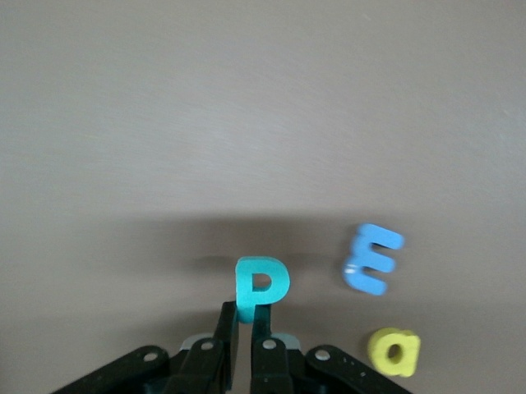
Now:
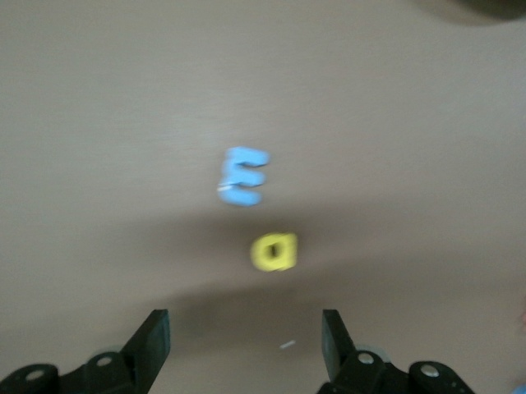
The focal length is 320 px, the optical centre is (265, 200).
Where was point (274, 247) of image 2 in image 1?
[395, 348]
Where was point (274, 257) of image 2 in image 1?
[394, 360]
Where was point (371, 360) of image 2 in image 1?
on the gripper
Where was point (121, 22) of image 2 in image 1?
[259, 64]
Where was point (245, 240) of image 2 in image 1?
[361, 333]
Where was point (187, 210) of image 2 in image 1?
[301, 289]
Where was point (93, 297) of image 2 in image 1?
hidden
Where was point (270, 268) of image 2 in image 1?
[387, 373]
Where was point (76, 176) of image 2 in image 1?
[180, 233]
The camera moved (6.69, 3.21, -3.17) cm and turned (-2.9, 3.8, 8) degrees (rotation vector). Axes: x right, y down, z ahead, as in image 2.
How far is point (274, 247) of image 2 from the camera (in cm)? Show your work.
Same point in image 1: (395, 348)
Lens distortion: small
Without the rotation = (395, 348) rotated by (2.9, -3.8, -8) degrees = (386, 308)
Parallax in x = 386 - 274 = 112 px
Pixels from centre = 386 - 265 = 121 px
Depth = (focal length · move right - pixels from centre · move ahead) / parallax = (320 · 6.69 - 121 · (-3.17)) / 112 = (2140.8 - (-383.57)) / 112 = 2524.37 / 112 = 22.5 cm
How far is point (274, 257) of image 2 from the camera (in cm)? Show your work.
Same point in image 1: (394, 360)
Lens distortion: small
Without the rotation = (394, 360) rotated by (2.9, -3.8, -8) degrees = (386, 320)
Parallax in x = 386 - 274 = 112 px
Pixels from centre = 386 - 265 = 121 px
Depth = (focal length · move right - pixels from centre · move ahead) / parallax = (320 · 6.69 - 121 · (-3.17)) / 112 = (2140.8 - (-383.57)) / 112 = 2524.37 / 112 = 22.5 cm
